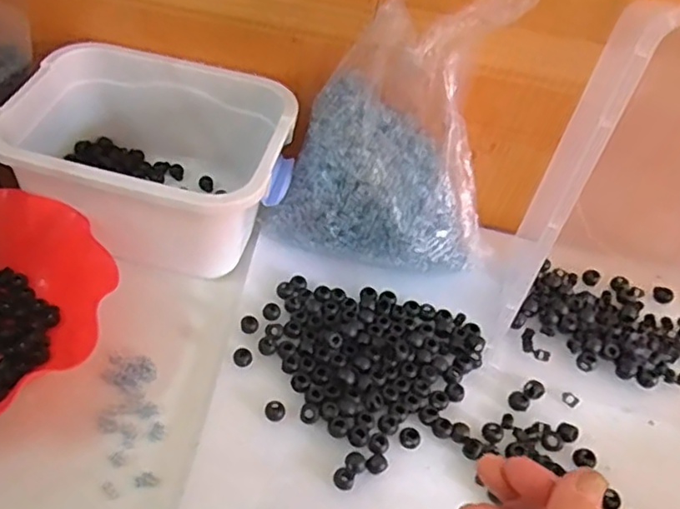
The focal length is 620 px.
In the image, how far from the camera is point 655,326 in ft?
2.010

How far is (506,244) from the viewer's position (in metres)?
0.643

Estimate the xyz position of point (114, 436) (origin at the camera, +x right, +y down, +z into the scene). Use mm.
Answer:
(-174, 141, 454)

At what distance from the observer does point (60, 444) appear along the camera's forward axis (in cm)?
44.2

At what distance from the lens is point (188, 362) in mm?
513

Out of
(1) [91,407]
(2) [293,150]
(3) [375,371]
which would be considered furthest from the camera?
(2) [293,150]

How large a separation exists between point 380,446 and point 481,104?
31.8 centimetres

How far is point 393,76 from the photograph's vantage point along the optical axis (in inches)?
20.18

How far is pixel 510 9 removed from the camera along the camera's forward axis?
49.6cm

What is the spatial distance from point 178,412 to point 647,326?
421mm

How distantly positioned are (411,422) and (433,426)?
0.056 ft

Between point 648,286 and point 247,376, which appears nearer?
point 247,376

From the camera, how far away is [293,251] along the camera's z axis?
1.963 ft

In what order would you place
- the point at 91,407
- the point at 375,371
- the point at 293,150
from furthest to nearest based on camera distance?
the point at 293,150 → the point at 375,371 → the point at 91,407

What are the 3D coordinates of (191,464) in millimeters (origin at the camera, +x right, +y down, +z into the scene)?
(-111, 156, 444)

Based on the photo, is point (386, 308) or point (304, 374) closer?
point (304, 374)

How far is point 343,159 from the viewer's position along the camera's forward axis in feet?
1.816

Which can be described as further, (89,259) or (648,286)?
(648,286)

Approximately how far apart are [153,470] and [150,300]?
16.6 centimetres

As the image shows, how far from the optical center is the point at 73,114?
2.001ft

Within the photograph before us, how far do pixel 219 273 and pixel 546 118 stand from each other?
0.323m

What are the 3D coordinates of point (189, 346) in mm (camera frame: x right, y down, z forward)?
(-132, 81, 526)

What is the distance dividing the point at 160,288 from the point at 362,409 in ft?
0.705
